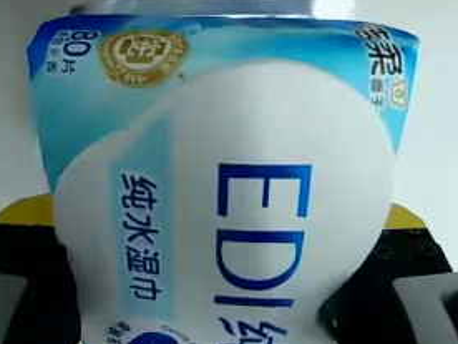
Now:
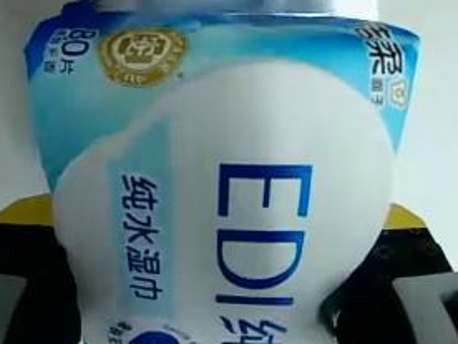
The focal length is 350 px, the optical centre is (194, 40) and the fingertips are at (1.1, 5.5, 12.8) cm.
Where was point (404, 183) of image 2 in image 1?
[402, 183]
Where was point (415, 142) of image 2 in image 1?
[412, 141]
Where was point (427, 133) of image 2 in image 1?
[422, 133]
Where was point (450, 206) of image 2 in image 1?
[445, 203]
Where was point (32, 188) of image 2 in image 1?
[33, 187]
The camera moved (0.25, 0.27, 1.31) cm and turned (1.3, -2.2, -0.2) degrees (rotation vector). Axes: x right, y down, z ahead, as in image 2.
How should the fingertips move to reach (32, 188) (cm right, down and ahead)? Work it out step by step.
In image 1: (33, 187)
Lens distortion: too large to triangulate
Depth ≈ 13.3 cm
Right of the camera ≈ -7.2 cm
Down from the camera ≈ 6.6 cm
From the fingertips = (right, down, depth) - fingertips = (-7.2, 6.6, 13.3) - (1.1, 5.5, 12.8) = (-8.3, 1.1, 0.5) cm
Would closing now pinch that exact spot? no
